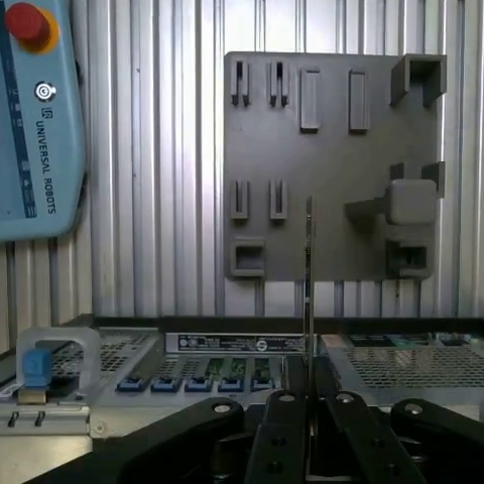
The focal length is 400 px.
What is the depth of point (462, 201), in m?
0.399
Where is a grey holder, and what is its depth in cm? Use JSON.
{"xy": [332, 128], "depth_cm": 38.0}
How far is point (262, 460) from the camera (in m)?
0.077
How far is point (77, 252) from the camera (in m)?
0.378
